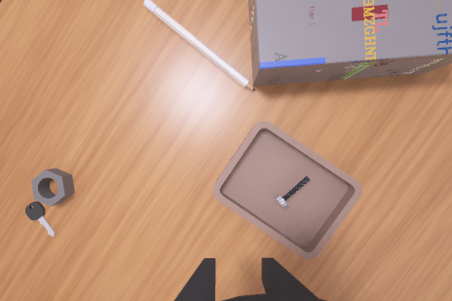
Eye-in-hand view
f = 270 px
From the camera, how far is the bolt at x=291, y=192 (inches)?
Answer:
10.0 in
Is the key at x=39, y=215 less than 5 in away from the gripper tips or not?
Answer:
no
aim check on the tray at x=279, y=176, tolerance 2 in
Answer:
no
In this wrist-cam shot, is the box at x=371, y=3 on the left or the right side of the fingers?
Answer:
right
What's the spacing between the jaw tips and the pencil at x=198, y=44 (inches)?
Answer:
8.1 in
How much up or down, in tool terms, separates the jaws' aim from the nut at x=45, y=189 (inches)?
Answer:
up 1.0 in
